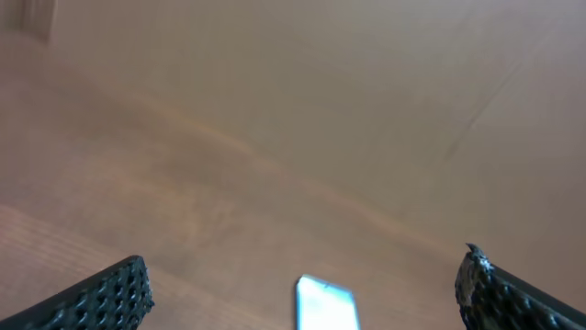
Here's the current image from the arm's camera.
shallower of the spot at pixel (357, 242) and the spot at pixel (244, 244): The spot at pixel (244, 244).
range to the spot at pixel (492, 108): 57.3cm.
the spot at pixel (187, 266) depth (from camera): 30.5cm.
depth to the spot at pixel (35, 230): 26.3cm.
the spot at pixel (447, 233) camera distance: 67.9cm.
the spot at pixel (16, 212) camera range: 26.8cm.
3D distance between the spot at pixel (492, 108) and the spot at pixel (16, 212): 72.4cm.
